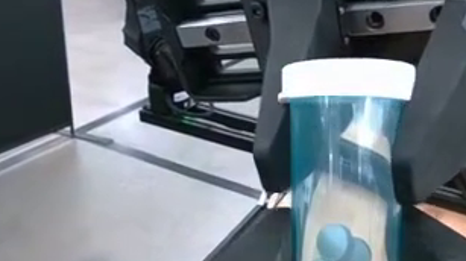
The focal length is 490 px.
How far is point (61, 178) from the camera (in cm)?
210.4
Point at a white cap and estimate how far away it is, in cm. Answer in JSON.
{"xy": [378, 78], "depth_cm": 8.9}
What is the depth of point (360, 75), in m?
0.09
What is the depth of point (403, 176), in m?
0.09
